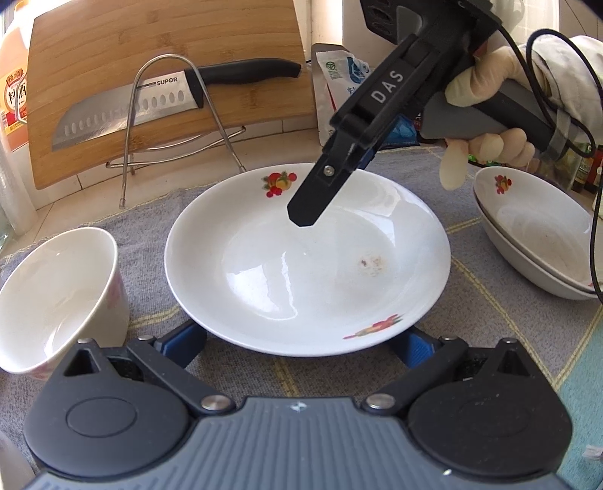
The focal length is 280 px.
the bamboo cutting board at (162, 68) camera distance (inches) = 9
the knife at (170, 102) camera distance (inches) = 10
the salt bag at (339, 87) camera distance (inches) = 13
the surface at (446, 191) camera distance (inches) = 11
the surface at (108, 86) camera distance (inches) = 9
